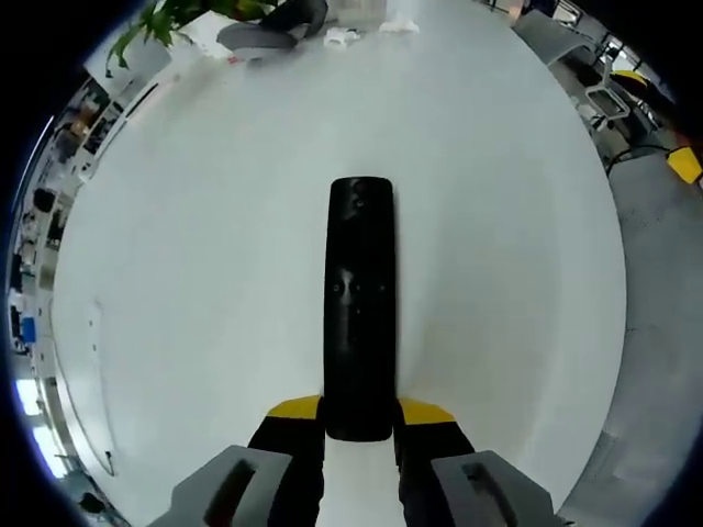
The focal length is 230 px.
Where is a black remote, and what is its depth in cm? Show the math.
Pixel: (359, 264)
Endpoints: (324, 309), (395, 309)
Size in the image = 395 - 324 = 71 px
Real size ≈ 3.5 cm
Depth = focal length * real size / size in the image = 230 * 3.5 / 71 = 11.3 cm
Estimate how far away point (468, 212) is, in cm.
13.7
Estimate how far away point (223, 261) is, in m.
0.139
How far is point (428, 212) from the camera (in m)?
0.138
